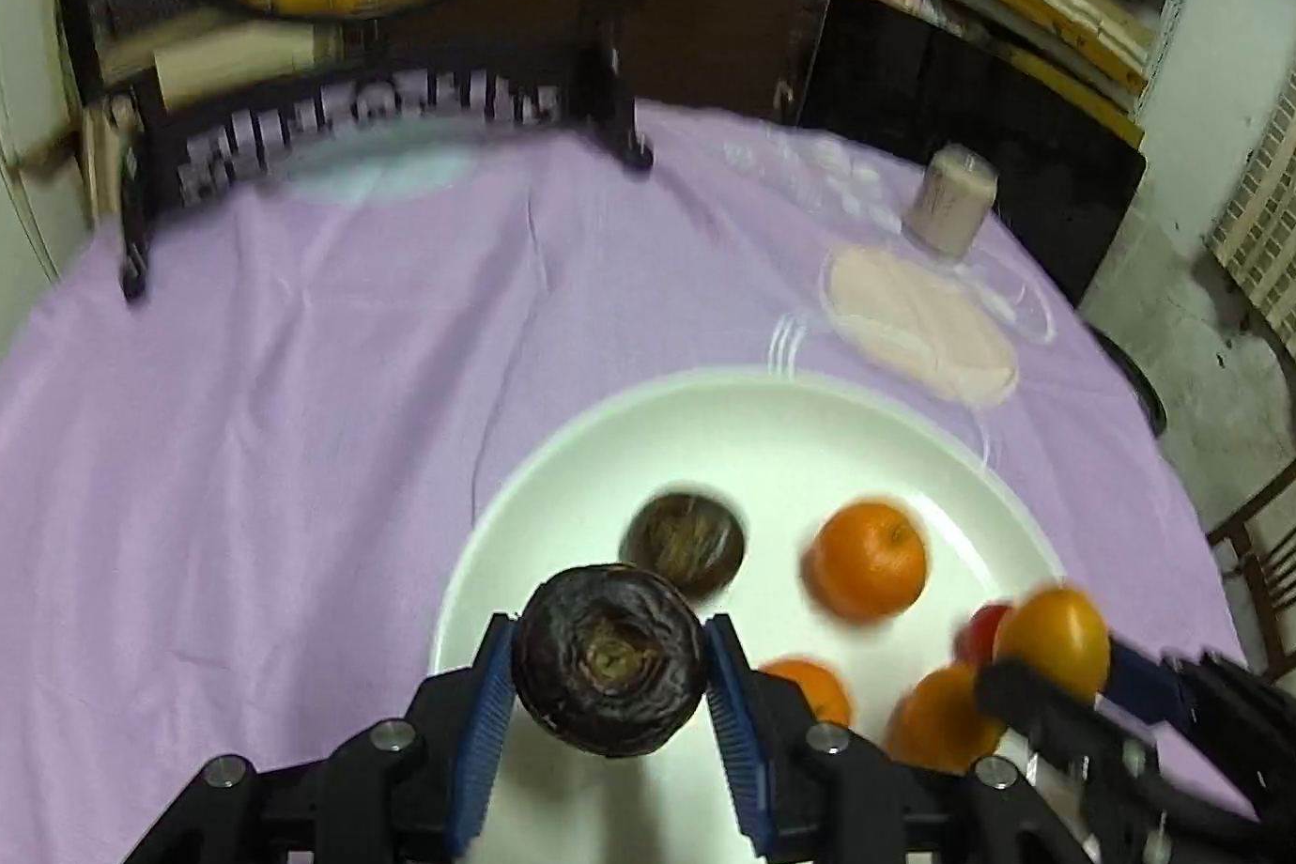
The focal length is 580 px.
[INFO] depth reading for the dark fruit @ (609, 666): 0.11m
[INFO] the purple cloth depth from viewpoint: 0.19m
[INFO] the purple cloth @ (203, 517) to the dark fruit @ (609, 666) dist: 0.18m
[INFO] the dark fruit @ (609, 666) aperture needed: 0.04m
